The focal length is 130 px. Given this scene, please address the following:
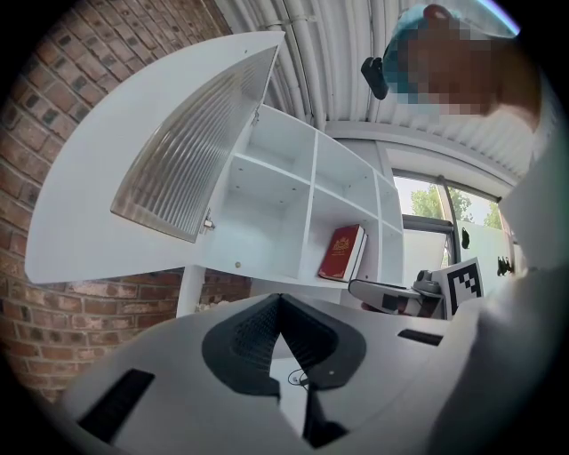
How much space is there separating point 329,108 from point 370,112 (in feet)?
1.51

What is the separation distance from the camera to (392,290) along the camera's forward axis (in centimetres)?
13.6

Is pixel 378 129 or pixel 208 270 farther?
pixel 378 129

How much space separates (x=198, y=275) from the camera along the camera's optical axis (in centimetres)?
36.8

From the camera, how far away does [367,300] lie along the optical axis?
0.509ft

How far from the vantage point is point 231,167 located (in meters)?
0.40

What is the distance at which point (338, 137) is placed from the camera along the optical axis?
1.27 m

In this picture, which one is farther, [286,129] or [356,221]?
[356,221]

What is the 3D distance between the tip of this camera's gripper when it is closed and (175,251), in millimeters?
181

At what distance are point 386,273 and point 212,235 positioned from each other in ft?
3.11

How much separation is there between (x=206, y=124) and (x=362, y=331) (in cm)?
26.3

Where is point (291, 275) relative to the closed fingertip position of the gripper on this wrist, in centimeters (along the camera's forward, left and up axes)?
(28.5, -1.8, -9.9)

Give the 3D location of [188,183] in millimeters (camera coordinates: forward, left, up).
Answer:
(161, 133, 60)

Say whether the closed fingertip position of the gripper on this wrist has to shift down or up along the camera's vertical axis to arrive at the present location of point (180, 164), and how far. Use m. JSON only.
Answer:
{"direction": "up", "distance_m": 0.126}

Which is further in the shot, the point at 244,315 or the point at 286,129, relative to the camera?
the point at 286,129

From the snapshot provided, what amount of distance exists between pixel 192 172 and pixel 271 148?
2.023ft

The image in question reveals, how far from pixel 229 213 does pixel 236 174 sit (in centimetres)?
17.8

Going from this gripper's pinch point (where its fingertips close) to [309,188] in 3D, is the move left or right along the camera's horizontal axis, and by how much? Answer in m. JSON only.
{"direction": "right", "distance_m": 0.083}

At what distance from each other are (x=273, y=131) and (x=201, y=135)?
53.9 cm

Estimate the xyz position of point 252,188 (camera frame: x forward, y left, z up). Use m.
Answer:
(0.525, 0.124, 0.151)

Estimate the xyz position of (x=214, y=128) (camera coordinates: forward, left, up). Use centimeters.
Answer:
(17.7, 11.1, 16.0)

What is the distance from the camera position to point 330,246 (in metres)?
0.68

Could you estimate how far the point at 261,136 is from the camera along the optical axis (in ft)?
1.97

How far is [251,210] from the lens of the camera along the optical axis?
1.919 feet

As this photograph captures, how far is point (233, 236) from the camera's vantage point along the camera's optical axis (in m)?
0.54

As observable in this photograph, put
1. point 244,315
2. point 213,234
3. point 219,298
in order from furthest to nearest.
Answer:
1. point 219,298
2. point 213,234
3. point 244,315

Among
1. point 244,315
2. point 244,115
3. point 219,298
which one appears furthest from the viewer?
point 219,298
